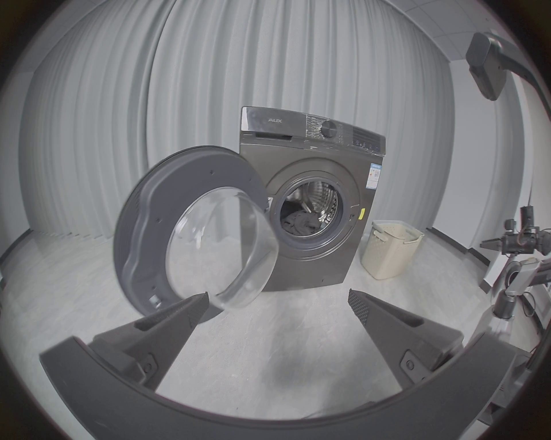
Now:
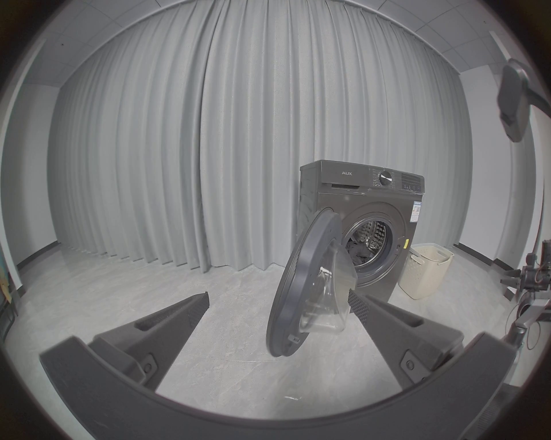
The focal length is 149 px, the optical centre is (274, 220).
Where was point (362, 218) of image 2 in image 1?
[301, 177]
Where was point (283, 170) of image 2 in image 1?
[232, 133]
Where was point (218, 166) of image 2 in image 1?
[166, 132]
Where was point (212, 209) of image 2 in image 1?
hidden
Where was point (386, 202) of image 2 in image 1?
[331, 160]
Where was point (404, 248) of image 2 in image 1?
[359, 219]
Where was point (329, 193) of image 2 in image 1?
[253, 144]
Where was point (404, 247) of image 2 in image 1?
[359, 218]
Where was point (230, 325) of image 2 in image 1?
hidden
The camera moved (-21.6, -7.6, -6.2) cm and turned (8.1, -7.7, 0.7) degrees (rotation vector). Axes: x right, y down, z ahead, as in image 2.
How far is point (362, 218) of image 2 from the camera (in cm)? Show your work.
In image 1: (301, 177)
Lens distortion: too large to triangulate
Estimated depth ≈ 58.9 cm
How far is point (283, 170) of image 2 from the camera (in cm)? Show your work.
In image 1: (232, 133)
Lens distortion: too large to triangulate
Estimated depth ≈ 102.1 cm
